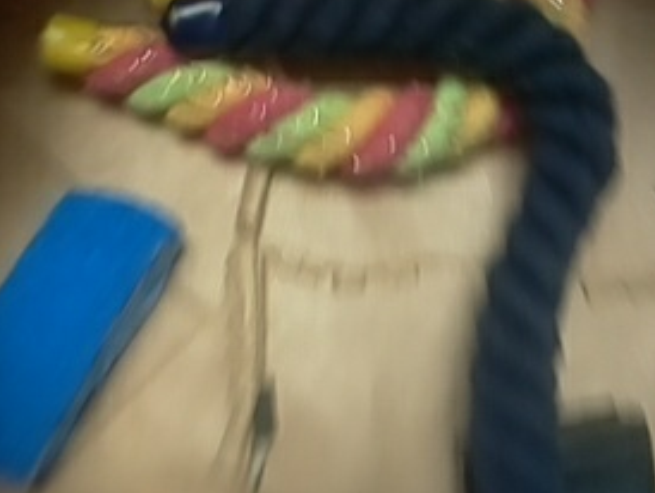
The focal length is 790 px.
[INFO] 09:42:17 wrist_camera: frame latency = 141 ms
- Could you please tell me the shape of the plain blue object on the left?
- It is an elongated rectangular block with slightly rounded corners.
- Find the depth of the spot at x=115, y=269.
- 171 mm
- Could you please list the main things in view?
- Two twisted ropes and a blue block.
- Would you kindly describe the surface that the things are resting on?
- They are on a light tan surface with some visible lines or seams.
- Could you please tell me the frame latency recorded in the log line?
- The recorded frame latency is 141 ms.
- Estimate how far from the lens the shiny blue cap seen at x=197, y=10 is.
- 184 mm
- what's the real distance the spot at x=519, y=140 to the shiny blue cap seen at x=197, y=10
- 81 mm
